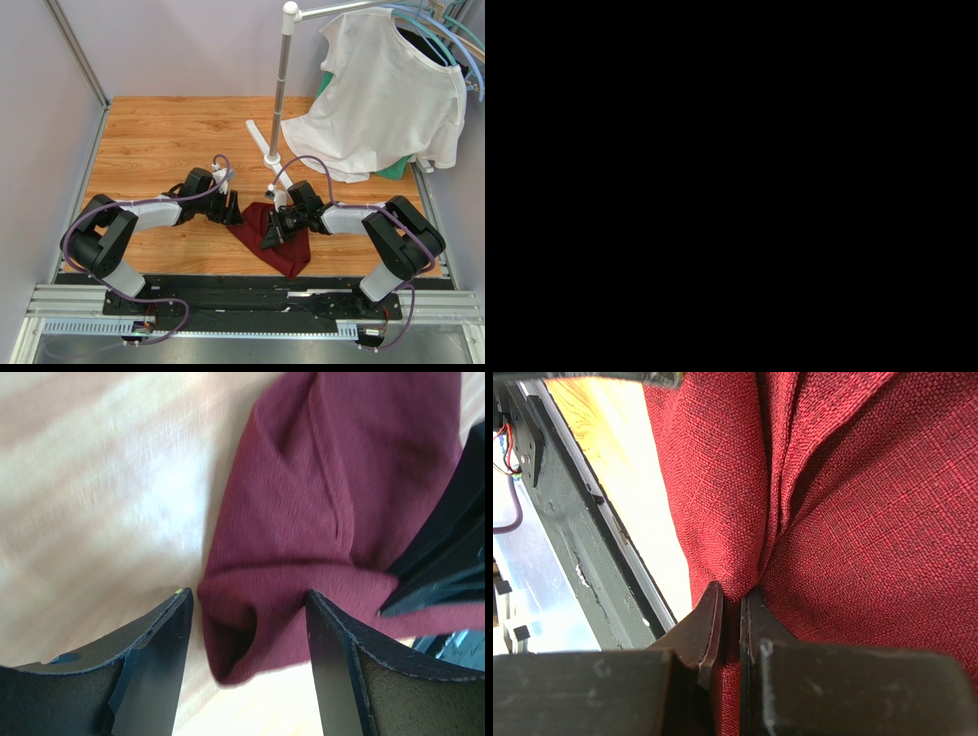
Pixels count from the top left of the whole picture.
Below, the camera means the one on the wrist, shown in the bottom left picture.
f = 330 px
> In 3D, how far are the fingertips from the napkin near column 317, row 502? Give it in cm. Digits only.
6.6
